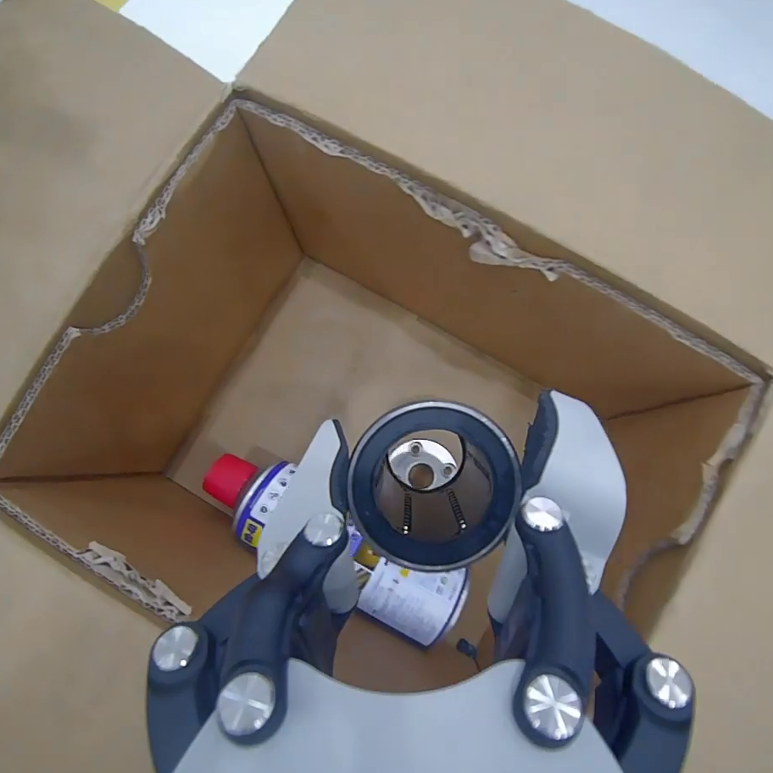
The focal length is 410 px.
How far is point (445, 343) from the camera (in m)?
0.337
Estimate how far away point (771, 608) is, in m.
0.180
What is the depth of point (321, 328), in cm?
33.4
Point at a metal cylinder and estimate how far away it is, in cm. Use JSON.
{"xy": [475, 535], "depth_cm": 10.8}
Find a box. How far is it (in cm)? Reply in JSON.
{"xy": [433, 272], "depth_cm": 25.5}
